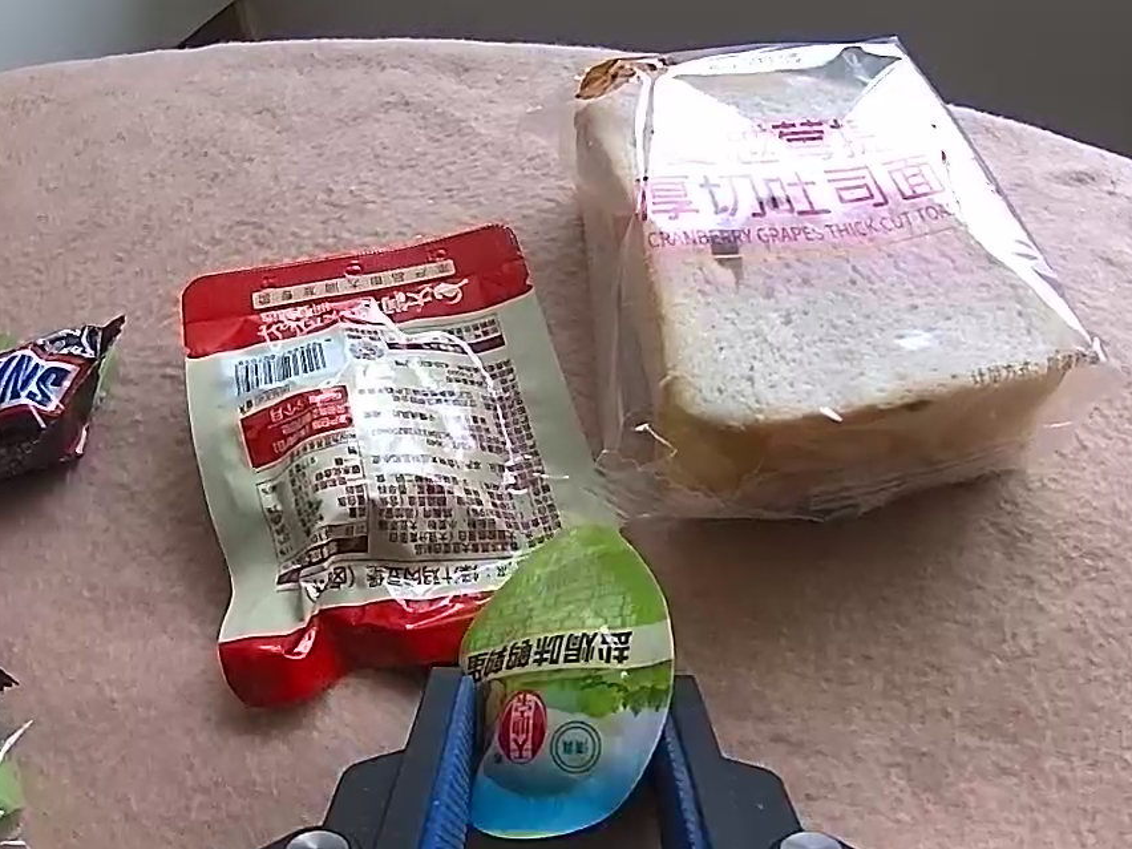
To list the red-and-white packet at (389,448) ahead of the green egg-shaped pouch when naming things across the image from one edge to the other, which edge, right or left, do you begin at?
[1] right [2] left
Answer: [2] left
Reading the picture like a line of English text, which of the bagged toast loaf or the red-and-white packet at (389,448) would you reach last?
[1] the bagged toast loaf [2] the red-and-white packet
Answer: [1] the bagged toast loaf
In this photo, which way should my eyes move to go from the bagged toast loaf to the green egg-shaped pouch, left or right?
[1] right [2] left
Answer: [2] left
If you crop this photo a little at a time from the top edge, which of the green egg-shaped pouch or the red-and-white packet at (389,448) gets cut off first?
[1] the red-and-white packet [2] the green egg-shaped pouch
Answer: [1] the red-and-white packet
